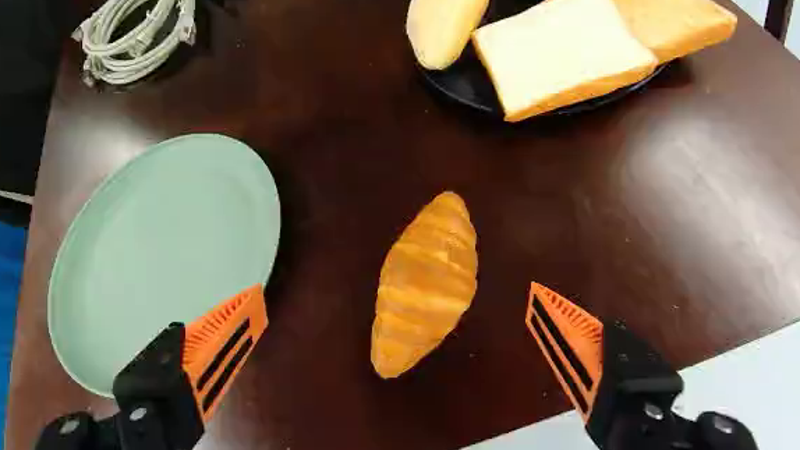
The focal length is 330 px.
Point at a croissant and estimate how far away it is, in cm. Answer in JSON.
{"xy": [425, 286], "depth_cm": 22.0}
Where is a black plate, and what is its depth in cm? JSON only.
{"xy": [467, 82], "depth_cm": 32.0}
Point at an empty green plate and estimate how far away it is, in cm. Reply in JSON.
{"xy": [167, 251], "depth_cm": 32.7}
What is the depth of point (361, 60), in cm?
37.3
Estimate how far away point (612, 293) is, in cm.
23.5
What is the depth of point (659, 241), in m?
0.240
